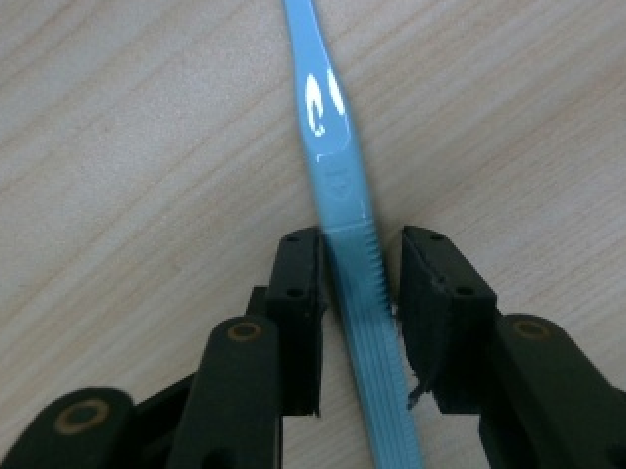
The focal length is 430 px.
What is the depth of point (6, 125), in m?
0.10
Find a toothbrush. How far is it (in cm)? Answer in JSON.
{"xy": [327, 135], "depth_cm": 10.0}
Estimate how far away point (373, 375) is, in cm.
11.2
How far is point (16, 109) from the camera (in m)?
0.10
